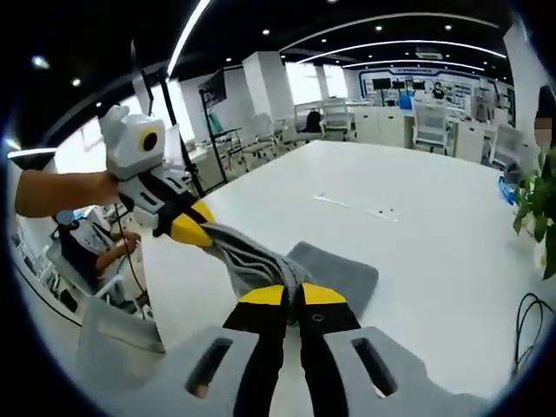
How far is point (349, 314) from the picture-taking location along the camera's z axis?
0.07 m

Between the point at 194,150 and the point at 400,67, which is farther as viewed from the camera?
the point at 400,67

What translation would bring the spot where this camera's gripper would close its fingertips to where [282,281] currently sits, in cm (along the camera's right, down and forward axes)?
(-1.5, 0.5, 0.2)

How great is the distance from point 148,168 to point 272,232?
351mm

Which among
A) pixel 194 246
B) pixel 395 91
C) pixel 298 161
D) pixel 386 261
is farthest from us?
pixel 395 91

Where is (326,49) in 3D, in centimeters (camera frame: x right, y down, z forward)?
(123.8, -498.7, 430.3)

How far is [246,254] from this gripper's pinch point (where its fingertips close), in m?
0.06

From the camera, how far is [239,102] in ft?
15.02

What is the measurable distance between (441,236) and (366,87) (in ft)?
25.28

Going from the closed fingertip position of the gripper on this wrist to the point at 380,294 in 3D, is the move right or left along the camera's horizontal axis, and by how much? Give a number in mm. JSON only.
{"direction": "right", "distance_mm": 152}

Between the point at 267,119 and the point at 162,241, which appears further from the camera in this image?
the point at 267,119

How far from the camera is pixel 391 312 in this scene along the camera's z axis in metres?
0.23

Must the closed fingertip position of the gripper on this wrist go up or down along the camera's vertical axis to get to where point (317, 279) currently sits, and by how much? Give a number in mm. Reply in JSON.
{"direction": "down", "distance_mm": 93}

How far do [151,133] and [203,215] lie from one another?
0.424 feet

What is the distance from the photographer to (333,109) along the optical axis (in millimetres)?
2862

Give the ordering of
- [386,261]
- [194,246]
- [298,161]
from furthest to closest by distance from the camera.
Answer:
1. [298,161]
2. [194,246]
3. [386,261]

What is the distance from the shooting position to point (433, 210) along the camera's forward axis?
0.39 meters

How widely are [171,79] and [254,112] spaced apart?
8.848 feet

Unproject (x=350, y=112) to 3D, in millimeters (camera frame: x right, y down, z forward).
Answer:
(1065, -1538, 2736)

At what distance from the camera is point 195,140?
167.99 inches

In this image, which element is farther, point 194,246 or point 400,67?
point 400,67

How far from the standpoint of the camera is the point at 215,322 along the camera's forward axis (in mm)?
277

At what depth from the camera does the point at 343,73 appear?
19.188ft

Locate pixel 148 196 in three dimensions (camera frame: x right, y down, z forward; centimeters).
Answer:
(-17.0, -0.7, 17.7)

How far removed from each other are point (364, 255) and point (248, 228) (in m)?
0.33

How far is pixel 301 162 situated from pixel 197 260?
26.85 inches

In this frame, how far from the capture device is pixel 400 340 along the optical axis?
0.18m
